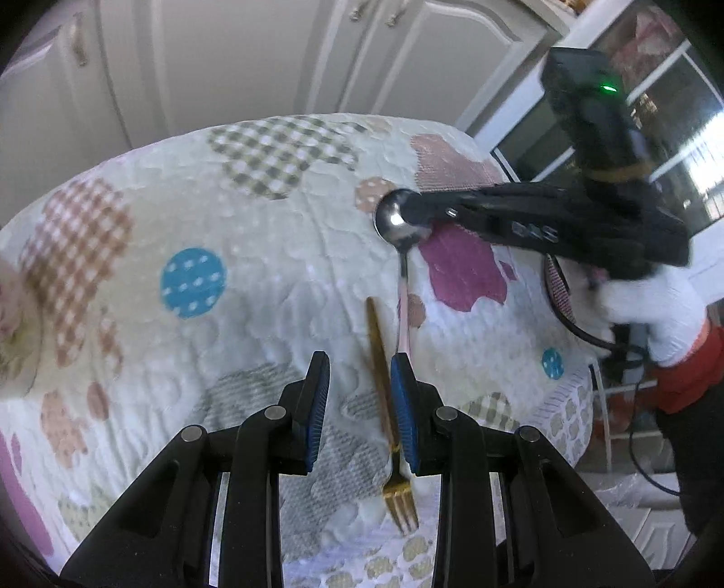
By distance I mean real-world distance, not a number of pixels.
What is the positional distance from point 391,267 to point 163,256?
0.472 feet

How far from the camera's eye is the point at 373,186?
0.195 meters

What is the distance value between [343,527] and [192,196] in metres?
0.223

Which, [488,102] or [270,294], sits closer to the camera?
[270,294]

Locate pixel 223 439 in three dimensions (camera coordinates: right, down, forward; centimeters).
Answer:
(-4.1, 4.3, 6.9)

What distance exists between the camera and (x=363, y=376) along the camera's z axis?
0.151 m

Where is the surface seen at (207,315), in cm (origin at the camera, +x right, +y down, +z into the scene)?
(-8.2, 1.1, 13.5)

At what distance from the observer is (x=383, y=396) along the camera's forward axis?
0.493 ft

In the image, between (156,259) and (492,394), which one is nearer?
(156,259)

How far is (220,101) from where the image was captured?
14.54 inches

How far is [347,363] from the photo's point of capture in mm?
151

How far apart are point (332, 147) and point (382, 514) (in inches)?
10.03

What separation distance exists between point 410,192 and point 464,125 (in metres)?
0.740

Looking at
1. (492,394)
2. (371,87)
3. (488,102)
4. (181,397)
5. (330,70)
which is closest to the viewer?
(181,397)

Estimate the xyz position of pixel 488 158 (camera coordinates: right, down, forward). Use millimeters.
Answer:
(147, -155, 261)

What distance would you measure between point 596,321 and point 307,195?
208 mm

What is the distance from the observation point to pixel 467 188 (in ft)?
0.750

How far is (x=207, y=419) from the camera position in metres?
0.119

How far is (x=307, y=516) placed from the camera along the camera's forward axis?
0.115 m

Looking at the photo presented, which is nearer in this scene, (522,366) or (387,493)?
(387,493)

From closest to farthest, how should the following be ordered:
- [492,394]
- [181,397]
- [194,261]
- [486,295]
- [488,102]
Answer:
[181,397], [194,261], [492,394], [486,295], [488,102]

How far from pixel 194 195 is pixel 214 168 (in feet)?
0.085

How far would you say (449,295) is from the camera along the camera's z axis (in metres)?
0.185
